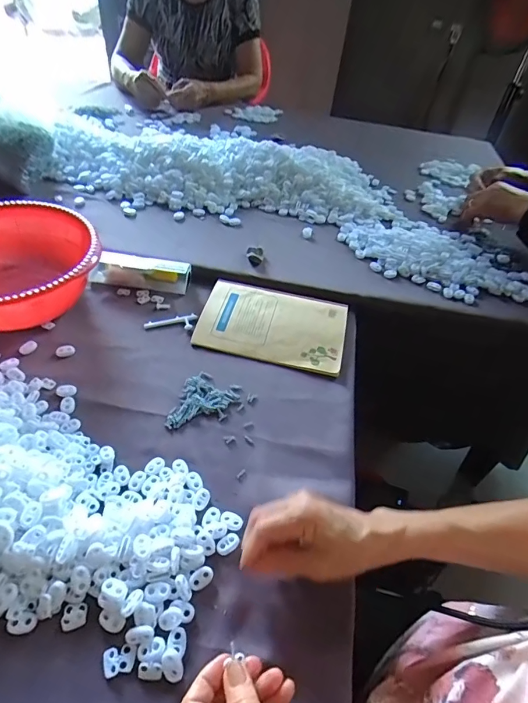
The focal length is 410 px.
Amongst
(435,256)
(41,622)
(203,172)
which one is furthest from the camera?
(203,172)

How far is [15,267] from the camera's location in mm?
654

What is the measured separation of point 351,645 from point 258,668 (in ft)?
0.28

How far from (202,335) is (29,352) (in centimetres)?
23.0

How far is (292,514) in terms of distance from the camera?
34.0cm

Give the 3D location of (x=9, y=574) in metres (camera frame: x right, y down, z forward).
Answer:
(-0.217, 0.191, 0.342)

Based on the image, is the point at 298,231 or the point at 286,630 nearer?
the point at 286,630

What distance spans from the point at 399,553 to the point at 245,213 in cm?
67.3

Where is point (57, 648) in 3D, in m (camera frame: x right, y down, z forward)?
(-0.166, 0.240, 0.323)

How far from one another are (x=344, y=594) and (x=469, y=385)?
1.927 ft

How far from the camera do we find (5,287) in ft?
2.15

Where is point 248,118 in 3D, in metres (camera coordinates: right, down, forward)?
(-0.048, -0.709, 1.272)

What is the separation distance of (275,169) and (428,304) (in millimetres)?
455

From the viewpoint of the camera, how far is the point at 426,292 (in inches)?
27.22

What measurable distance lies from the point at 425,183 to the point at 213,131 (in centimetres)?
58.5

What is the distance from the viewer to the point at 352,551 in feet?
1.11

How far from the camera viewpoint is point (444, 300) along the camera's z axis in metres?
0.68

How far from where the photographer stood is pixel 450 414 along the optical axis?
2.966 ft

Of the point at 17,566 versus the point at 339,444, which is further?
the point at 339,444

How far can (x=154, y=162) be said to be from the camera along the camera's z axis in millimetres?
869

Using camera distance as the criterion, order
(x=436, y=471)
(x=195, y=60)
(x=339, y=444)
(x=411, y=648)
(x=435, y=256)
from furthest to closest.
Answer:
(x=195, y=60), (x=436, y=471), (x=435, y=256), (x=339, y=444), (x=411, y=648)

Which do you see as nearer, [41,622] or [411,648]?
[41,622]

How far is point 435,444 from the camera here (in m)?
1.06
